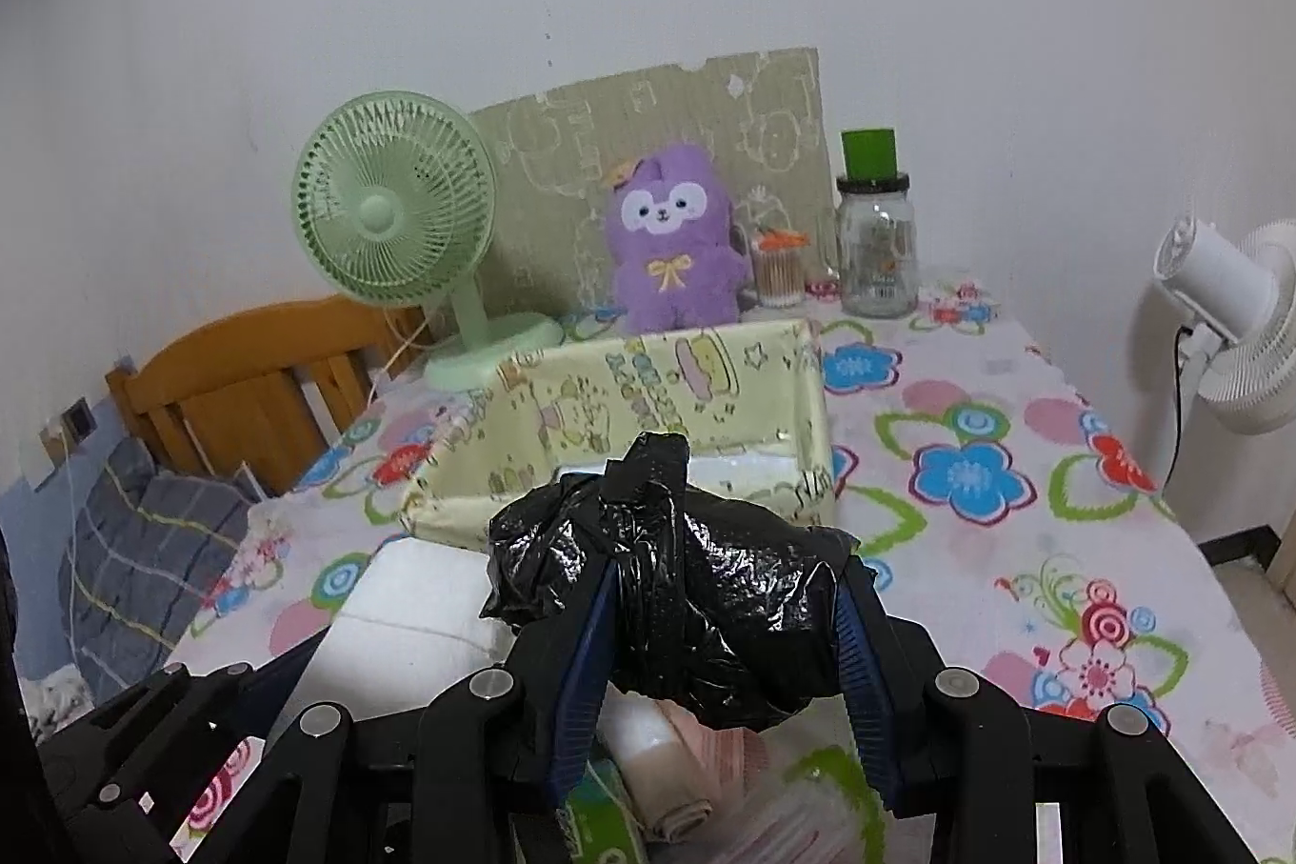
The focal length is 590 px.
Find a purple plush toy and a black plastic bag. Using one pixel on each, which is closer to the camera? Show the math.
Purple plush toy: pixel (682, 275), depth: about 56.4 cm
Black plastic bag: pixel (725, 611), depth: about 10.8 cm
Depths: 10.8 < 56.4
Answer: black plastic bag
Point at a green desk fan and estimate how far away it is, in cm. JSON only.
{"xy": [396, 176], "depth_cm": 42.7}
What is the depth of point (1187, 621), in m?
0.216
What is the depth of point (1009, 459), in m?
0.354
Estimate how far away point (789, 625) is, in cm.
10.5
